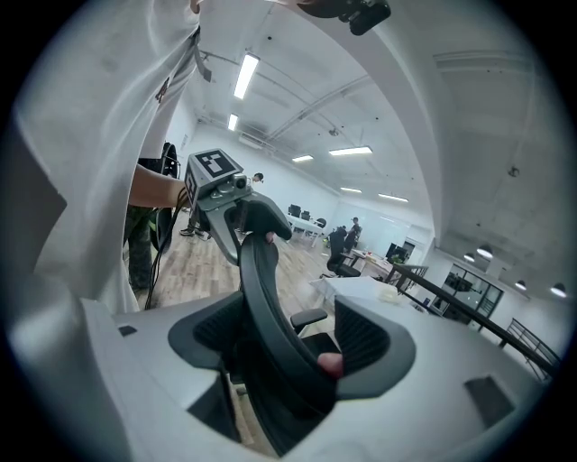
the spot at (261, 212) depth estimate	0.25 m
the spot at (290, 137) z-depth	4.38 m
distance from camera to the spot at (208, 264)	1.64 m
the spot at (408, 239) or the spot at (323, 175) in front	the spot at (408, 239)
the spot at (411, 230) camera depth	4.32 m
lens-to-spot at (258, 168) distance	4.90 m
